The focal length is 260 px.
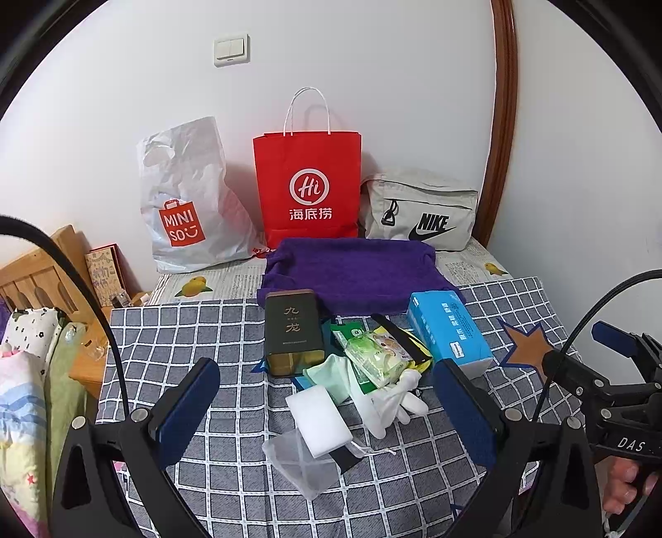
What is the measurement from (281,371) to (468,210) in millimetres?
616

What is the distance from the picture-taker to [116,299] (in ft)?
1.88

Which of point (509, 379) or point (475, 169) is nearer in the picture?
point (509, 379)

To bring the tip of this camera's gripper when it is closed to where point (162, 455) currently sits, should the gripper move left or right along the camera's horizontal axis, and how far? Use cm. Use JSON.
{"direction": "left", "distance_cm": 5.0}

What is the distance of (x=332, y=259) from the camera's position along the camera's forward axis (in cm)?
57.6

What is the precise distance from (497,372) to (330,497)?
0.32 metres

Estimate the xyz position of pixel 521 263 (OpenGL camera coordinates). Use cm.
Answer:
(63.7, 7.8, -64.6)

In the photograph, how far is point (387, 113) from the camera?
55.3cm

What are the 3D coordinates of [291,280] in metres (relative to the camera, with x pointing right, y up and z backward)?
(-0.066, 0.014, -0.481)

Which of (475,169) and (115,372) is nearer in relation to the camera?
(115,372)

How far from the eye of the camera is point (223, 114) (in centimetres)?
49.3

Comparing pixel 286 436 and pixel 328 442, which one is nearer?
pixel 328 442

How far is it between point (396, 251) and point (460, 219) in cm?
21.5

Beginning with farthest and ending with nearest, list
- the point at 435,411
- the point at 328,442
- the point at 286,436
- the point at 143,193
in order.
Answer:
1. the point at 143,193
2. the point at 435,411
3. the point at 286,436
4. the point at 328,442

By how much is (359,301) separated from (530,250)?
0.62 metres

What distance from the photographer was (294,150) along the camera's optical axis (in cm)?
46.9

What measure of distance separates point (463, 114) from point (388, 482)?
0.89 meters

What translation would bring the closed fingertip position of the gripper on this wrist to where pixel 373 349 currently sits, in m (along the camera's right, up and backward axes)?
(0.060, -0.045, -0.185)

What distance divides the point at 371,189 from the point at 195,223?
408 mm

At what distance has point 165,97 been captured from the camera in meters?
0.42

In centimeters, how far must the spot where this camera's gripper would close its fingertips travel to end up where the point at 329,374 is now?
21.8

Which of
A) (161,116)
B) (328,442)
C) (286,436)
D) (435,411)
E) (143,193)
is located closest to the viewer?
(328,442)

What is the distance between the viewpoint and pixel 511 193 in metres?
0.63

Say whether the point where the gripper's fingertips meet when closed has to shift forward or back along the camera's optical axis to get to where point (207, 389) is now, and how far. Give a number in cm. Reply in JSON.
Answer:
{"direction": "back", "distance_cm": 3.9}

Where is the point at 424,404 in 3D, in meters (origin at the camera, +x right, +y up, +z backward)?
(0.128, -0.151, -0.289)

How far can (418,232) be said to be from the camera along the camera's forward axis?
58.6cm

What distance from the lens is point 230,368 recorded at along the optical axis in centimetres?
35.3
